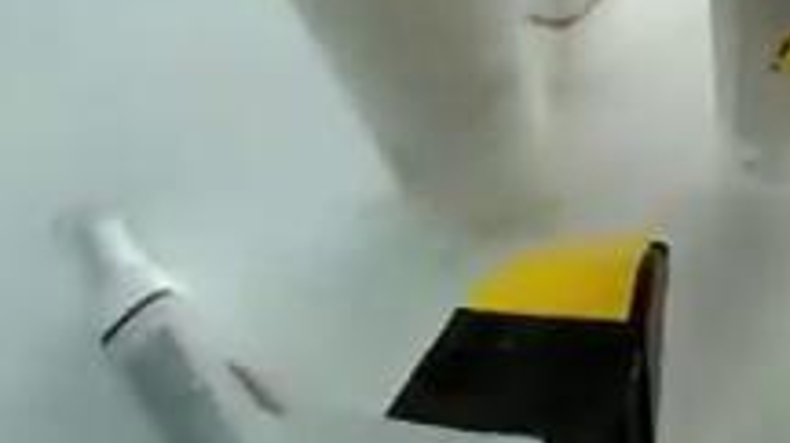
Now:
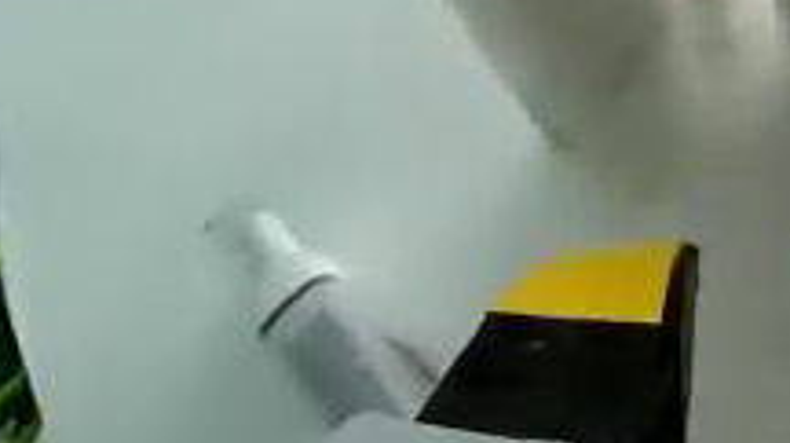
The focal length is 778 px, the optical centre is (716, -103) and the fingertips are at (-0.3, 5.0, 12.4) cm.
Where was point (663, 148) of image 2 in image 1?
[511, 187]
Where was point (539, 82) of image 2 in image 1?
[390, 114]
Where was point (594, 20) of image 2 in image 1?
[450, 56]
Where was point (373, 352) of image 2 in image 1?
[212, 374]
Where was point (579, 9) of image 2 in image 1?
[436, 44]
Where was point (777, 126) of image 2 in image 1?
[627, 175]
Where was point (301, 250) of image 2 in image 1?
[144, 263]
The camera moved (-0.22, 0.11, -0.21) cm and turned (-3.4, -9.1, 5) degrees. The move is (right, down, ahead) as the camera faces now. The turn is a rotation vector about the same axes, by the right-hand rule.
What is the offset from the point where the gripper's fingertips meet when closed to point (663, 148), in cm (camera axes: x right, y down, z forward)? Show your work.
Same point in image 1: (511, 187)
Lens distortion: too large to triangulate
Depth ≈ 19.2 cm
Right of the camera ≈ -1.4 cm
Down from the camera ≈ 6.4 cm
From the fingertips = (right, down, depth) − fingertips = (-1.4, 6.4, 19.2) − (-0.3, 5.0, 12.4) = (-1.1, 1.4, 6.8) cm
Would the fingertips close on that exact spot? no
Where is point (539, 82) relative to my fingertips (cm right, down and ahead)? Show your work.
Same point in image 1: (390, 114)
Lens distortion: too large to triangulate
Depth ≈ 15.8 cm
Right of the camera ≈ -3.7 cm
Down from the camera ≈ 3.9 cm
From the fingertips = (right, down, depth) − fingertips = (-3.7, 3.9, 15.8) − (-0.3, 5.0, 12.4) = (-3.4, -1.1, 3.4) cm
Would the fingertips close on that exact spot? no
